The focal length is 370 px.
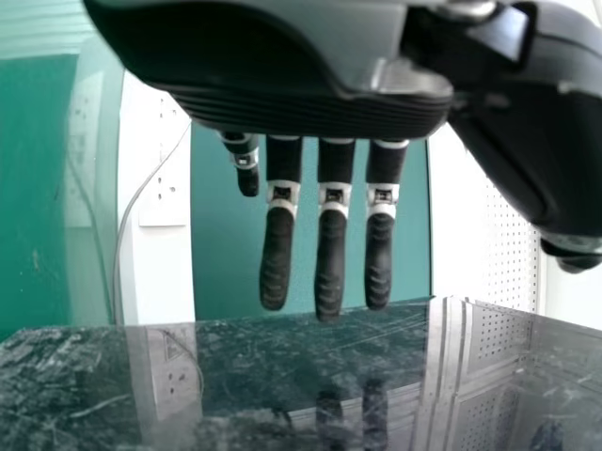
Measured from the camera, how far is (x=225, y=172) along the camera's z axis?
746 millimetres
